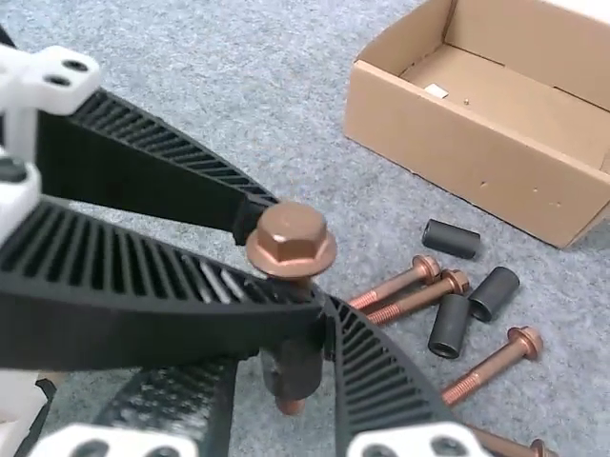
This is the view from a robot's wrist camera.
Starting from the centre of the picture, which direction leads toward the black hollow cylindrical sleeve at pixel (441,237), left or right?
Right
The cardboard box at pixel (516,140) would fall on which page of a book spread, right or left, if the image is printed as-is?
Right
